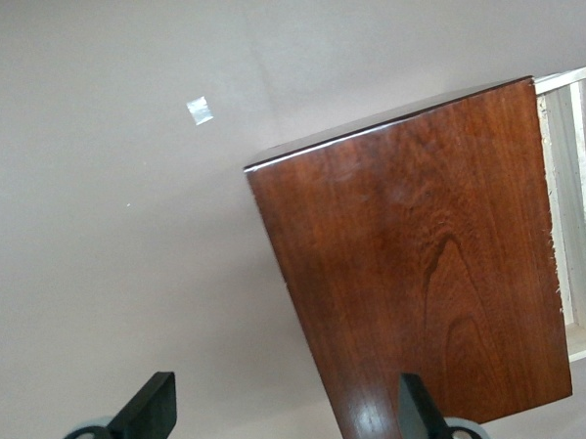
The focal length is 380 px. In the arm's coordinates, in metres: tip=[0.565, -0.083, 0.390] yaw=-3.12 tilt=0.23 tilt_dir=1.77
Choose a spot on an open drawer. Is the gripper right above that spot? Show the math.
Open drawer: pixel (582, 195)
Where the gripper would land: (291, 244)
Offset right in the picture ≈ 0.310 m
Offset up in the picture ≈ 0.024 m
Picture right, in the arm's axes = (cos(yaw), sin(yaw)) = (cos(-3.12), sin(-3.12)) = (-1.000, -0.022)
Picture up, in the arm's axes = (-sin(yaw), cos(yaw)) = (0.022, -1.000)
Move = offset right * picture right + offset up * picture up = 0.310 * (-1.000, -0.022) + 0.024 * (0.022, -1.000) = (-0.309, -0.031) m
New position = tip + move = (0.565, -0.083) + (-0.309, -0.031) = (0.256, -0.114) m
Distance to move = sqrt((-0.309)^2 + (-0.031)^2) = 0.311 m
Lined up (within 0.02 m)? 0.311 >= 0.02, so no
